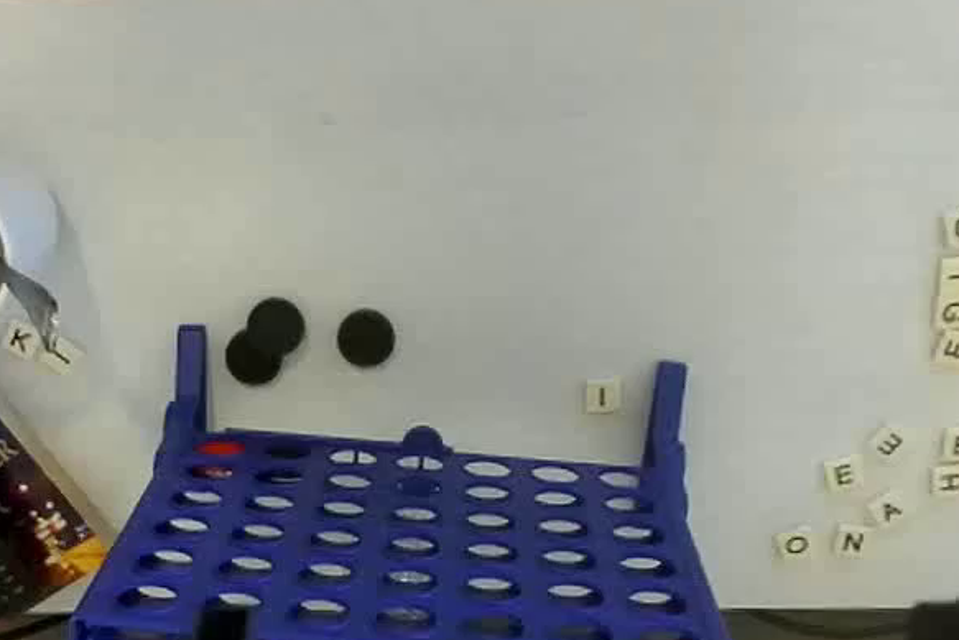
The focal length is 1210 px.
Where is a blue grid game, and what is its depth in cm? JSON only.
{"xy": [418, 558], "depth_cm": 53.0}
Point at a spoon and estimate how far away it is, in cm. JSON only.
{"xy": [7, 275], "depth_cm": 55.4}
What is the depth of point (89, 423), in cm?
70.3
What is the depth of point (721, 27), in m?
0.58
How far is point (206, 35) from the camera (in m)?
0.61
